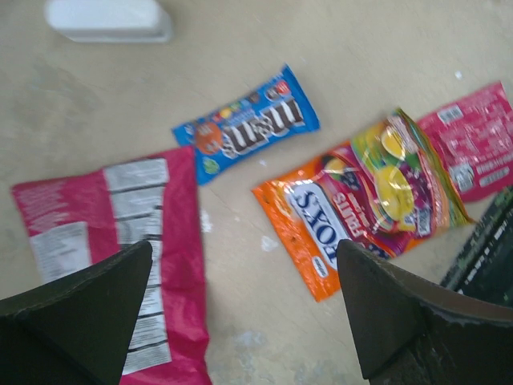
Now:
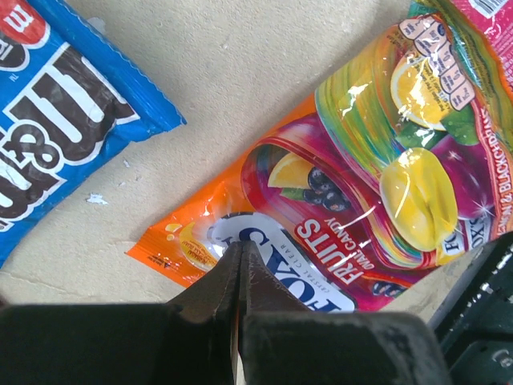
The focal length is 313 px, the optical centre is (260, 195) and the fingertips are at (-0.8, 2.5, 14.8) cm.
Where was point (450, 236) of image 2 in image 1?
[408, 215]
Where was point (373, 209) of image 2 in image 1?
[370, 190]
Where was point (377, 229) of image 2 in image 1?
[371, 201]
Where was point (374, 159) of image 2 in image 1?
[373, 166]
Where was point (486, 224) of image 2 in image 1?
[427, 214]
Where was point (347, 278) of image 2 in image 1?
[355, 232]
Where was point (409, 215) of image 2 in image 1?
[387, 197]
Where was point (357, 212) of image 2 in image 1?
[363, 191]
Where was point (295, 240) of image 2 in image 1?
[331, 203]
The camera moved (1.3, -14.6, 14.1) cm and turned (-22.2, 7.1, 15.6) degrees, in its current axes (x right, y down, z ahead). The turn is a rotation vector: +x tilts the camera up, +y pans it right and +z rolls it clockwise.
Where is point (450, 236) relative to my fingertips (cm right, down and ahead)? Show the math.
In image 1: (408, 215)
Lens distortion: small
Without the rotation = (408, 215) rotated by (22.2, -7.1, -15.6) degrees = (355, 56)
Parallax in y = 56 - 236 = -180 px
Pixels from centre = 56 - 195 = -139 px
Depth = (focal length * move down - pixels from centre * move ahead) / parallax = (313 * (-14.6) - (-139) * 14.1) / (-180) = (-4569.8 - (-1959.9)) / (-180) = -2609.9 / (-180) = 14.5 cm
Right of the camera = (x - centre x) * depth / focal length = (450 - 260) * 14.5 / 313 = 8.8 cm
Down from the camera = (y - centre y) * depth / focal length = (236 - 195) * 14.5 / 313 = 1.9 cm
From the fingertips = (right, down, depth) - fingertips = (8.8, 1.9, 14.5) - (-0.8, 2.5, 14.8) = (9.6, -0.6, -0.3) cm
Between the fingers? no
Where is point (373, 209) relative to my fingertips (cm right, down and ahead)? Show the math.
In image 1: (370, 190)
Lens distortion: small
Without the rotation = (370, 190) rotated by (22.2, -7.1, -15.6) degrees = (314, 38)
Parallax in y = 38 - 209 = -171 px
Pixels from centre = 38 - 195 = -157 px
Depth = (focal length * move down - pixels from centre * move ahead) / parallax = (313 * (-14.6) - (-157) * 14.1) / (-171) = (-4569.8 - (-2213.7)) / (-171) = -2356.1 / (-171) = 13.8 cm
Right of the camera = (x - centre x) * depth / focal length = (373 - 260) * 13.8 / 313 = 5.0 cm
Down from the camera = (y - centre y) * depth / focal length = (209 - 195) * 13.8 / 313 = 0.6 cm
From the fingertips = (right, down, depth) - fingertips = (5.0, 0.6, 13.8) - (-0.8, 2.5, 14.8) = (5.8, -1.9, -1.0) cm
Between the fingers? no
